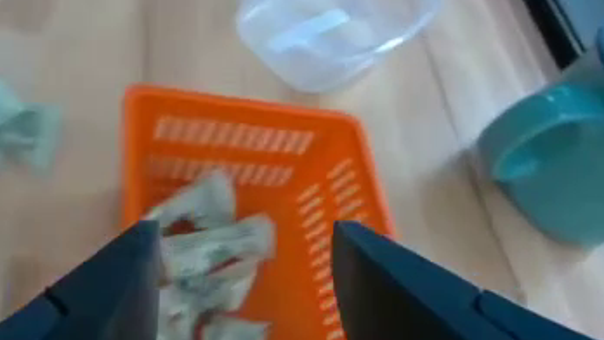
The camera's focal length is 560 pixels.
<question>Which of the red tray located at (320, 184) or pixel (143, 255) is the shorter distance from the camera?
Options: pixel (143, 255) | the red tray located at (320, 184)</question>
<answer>pixel (143, 255)</answer>
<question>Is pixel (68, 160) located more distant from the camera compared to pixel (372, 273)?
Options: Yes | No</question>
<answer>Yes</answer>
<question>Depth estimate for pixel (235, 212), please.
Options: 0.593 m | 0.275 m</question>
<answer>0.275 m</answer>
